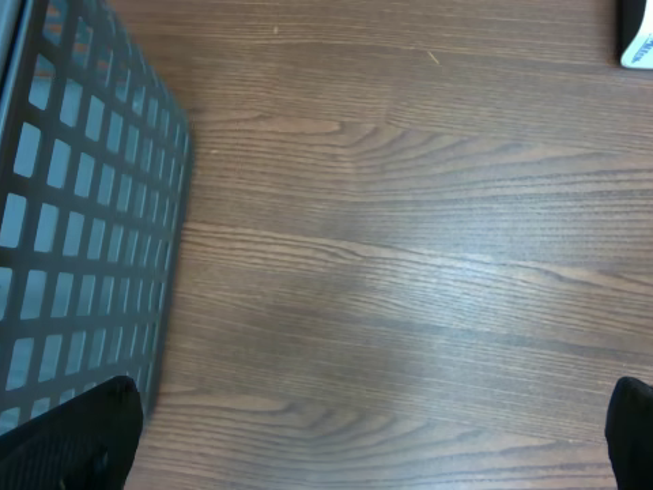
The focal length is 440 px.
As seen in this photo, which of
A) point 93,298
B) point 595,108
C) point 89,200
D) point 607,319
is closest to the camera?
point 89,200

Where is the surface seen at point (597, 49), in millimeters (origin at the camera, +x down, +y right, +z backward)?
(-203, 282, -432)

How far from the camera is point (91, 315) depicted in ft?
1.028

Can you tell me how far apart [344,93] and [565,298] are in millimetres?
304

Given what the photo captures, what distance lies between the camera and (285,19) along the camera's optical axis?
0.485 m

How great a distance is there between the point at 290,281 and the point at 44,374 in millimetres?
222

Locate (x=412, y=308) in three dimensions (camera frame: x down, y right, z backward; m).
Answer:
(0.062, 0.085, -0.425)

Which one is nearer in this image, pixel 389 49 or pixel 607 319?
pixel 607 319

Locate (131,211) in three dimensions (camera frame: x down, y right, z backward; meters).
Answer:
(-0.025, -0.148, -0.353)

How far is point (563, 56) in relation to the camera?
43.6 centimetres

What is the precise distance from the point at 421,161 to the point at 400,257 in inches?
3.97

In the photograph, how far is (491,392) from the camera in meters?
0.404

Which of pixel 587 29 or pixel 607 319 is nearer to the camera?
pixel 607 319

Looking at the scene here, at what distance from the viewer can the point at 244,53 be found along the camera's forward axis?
486mm

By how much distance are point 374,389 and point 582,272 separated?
0.759 ft

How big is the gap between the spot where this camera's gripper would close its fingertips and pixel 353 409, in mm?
349

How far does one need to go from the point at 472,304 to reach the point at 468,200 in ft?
0.337

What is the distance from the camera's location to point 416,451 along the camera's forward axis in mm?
408

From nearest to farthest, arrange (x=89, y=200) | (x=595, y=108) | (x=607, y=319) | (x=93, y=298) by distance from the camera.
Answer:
(x=89, y=200) → (x=93, y=298) → (x=607, y=319) → (x=595, y=108)

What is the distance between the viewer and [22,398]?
25.2 centimetres

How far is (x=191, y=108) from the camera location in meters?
0.486

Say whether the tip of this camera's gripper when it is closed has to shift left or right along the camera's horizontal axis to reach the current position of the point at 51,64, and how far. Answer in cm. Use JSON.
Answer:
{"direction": "left", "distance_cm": 15.2}

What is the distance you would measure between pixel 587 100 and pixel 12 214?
19.00 inches

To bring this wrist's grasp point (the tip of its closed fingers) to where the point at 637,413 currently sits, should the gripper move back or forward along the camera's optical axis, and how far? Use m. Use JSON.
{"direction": "back", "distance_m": 0.022}

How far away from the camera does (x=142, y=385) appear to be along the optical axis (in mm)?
405

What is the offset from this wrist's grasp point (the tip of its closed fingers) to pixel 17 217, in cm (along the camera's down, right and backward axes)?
(-4.8, -16.1, -13.8)

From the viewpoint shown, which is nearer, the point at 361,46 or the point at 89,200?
the point at 89,200
